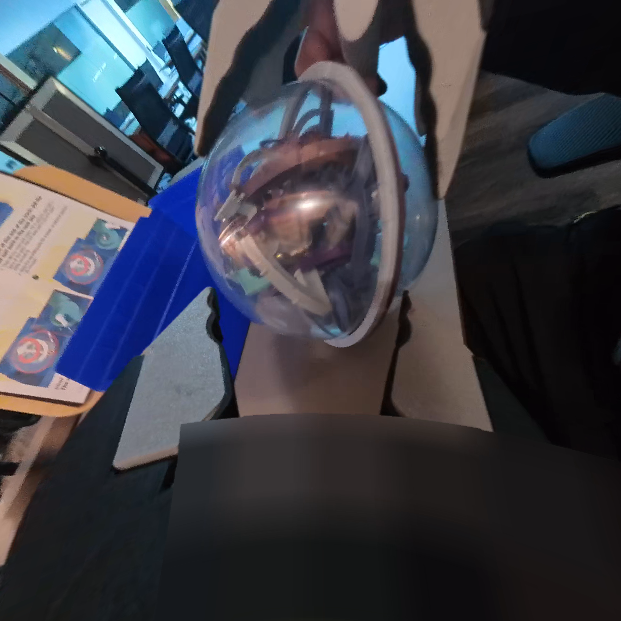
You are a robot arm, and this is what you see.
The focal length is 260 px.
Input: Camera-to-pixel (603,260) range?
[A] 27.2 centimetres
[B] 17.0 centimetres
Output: [A]
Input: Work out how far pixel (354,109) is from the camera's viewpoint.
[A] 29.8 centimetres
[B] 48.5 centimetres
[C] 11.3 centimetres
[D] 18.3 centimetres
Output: [C]
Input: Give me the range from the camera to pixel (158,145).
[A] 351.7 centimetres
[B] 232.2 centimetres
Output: [B]
